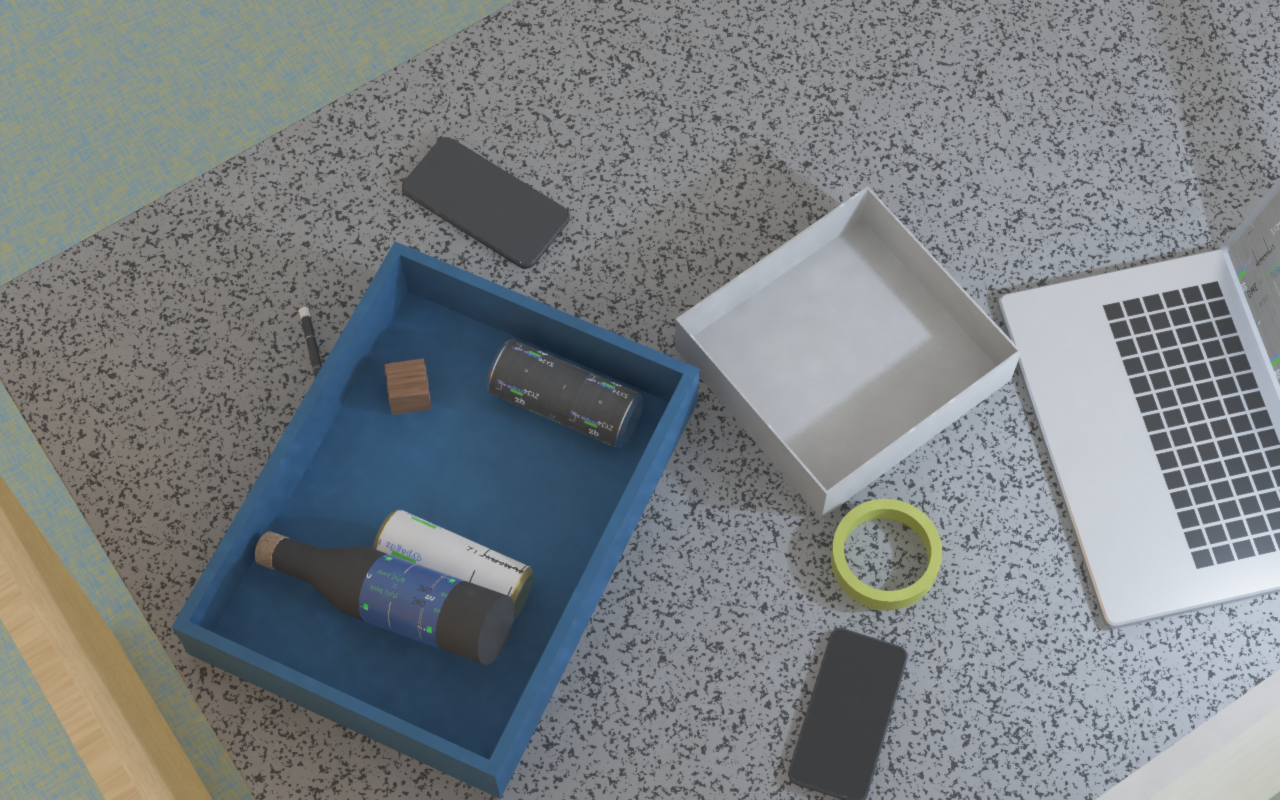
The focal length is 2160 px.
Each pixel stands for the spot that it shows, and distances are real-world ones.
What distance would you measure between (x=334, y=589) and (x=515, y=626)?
164 mm

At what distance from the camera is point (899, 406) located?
1952 mm

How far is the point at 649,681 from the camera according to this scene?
185.0cm

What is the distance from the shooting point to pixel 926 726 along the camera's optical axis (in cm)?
183.4

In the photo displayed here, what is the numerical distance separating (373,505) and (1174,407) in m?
0.72

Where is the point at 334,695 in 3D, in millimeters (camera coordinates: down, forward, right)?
(242, 1768, -250)

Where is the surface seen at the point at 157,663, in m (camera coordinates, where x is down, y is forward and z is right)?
(0.338, 2.769, -0.618)

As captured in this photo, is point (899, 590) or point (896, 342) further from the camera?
point (896, 342)

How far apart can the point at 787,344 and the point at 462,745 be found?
0.47m

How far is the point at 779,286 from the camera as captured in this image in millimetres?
2002

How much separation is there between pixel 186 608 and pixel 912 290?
71.6cm

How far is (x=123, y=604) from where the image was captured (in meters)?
2.80

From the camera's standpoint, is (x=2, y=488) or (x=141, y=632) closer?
(x=2, y=488)

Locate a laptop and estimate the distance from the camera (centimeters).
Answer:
[1164,420], 193.7 centimeters

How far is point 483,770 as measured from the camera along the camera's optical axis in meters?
1.74

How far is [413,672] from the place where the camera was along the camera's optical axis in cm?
185.0

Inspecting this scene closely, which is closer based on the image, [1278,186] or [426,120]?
[1278,186]

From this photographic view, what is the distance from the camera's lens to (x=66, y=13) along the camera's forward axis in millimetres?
3176

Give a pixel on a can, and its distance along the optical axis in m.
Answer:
[453, 556], 1.837 m
